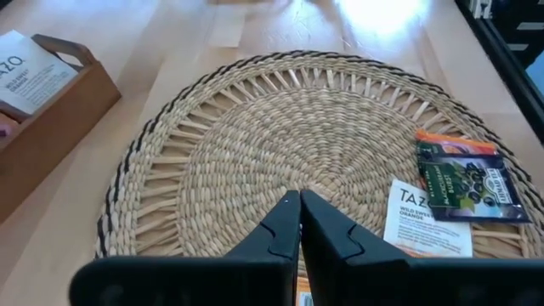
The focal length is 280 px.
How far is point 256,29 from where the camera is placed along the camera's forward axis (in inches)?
15.38

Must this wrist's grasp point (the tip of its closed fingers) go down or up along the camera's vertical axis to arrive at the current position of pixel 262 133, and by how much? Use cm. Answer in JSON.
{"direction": "up", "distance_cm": 4.2}

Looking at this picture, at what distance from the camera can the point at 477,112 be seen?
0.295 m

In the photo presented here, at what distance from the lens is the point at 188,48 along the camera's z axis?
0.369 metres

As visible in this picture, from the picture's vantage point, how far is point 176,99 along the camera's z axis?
0.306m

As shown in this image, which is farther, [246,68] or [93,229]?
[246,68]

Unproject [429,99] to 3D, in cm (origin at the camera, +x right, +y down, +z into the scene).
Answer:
(16.9, -6.0, 29.8)

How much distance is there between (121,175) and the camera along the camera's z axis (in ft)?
0.835

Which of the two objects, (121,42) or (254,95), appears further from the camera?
(121,42)

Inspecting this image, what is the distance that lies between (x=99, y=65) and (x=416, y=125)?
0.333 m

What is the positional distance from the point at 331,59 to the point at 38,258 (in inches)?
13.67

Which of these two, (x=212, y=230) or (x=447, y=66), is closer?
(x=212, y=230)

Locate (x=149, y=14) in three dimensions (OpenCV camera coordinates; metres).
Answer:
(-0.193, -0.218, 0.421)

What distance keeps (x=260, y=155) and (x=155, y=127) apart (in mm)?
117

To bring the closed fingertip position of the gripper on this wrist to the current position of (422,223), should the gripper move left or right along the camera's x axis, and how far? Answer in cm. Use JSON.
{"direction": "right", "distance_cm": 10.7}

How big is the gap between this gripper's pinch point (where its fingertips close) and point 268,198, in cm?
13.1

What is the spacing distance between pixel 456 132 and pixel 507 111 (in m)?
0.076

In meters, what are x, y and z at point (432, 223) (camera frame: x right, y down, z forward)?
(0.125, 0.054, 0.216)

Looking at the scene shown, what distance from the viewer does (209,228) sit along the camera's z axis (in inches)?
8.84

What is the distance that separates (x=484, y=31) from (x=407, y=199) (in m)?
0.310

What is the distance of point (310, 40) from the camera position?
0.373 meters

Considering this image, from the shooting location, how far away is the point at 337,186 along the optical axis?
24.1 centimetres

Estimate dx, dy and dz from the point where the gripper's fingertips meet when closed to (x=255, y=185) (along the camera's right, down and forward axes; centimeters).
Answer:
(-2.7, 0.8, 13.6)

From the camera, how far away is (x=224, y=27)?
1.296ft

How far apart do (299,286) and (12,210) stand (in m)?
0.253

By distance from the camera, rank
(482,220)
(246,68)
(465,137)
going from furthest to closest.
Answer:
(246,68) > (465,137) > (482,220)

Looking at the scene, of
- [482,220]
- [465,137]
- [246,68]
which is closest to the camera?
[482,220]
